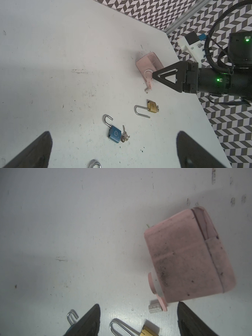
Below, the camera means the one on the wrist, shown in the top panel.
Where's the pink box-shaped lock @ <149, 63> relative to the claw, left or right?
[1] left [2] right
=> 2
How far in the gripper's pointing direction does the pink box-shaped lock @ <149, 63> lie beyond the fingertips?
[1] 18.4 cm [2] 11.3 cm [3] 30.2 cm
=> 3
